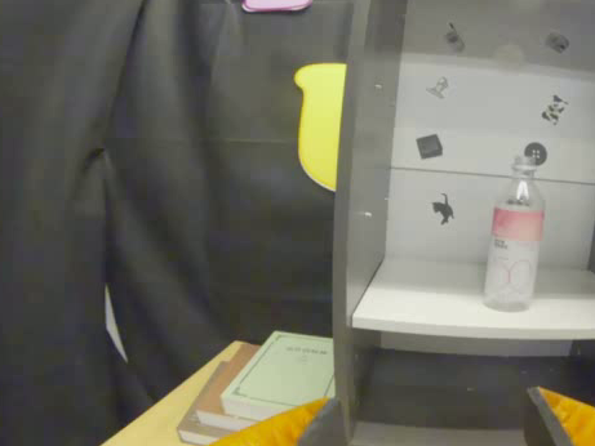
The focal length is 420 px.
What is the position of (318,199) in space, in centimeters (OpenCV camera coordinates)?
(4.6, -6.0, 92.8)

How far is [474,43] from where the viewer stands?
1.997ft

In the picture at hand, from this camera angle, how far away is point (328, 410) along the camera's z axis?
0.14 metres

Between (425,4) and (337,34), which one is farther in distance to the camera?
(337,34)

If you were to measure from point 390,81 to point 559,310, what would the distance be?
451 mm

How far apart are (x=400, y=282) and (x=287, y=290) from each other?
45.4cm

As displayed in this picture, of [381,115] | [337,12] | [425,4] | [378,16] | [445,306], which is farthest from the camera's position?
[337,12]

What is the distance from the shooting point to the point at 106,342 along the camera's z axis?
40.61 inches

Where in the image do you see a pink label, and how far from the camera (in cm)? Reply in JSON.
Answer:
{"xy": [513, 235], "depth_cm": 43.7}

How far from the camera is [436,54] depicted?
2.085 ft

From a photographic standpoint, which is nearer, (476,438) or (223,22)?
(476,438)

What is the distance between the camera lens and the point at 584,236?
0.60 m

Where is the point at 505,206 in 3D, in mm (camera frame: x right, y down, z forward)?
(244, -20, 441)

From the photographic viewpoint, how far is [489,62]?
60.6cm

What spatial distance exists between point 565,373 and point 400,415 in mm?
316

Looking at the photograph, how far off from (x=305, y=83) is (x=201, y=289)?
2.089 ft

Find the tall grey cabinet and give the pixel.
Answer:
[372, 150]

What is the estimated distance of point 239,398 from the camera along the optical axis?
63.7 cm

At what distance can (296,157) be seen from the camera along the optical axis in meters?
0.93
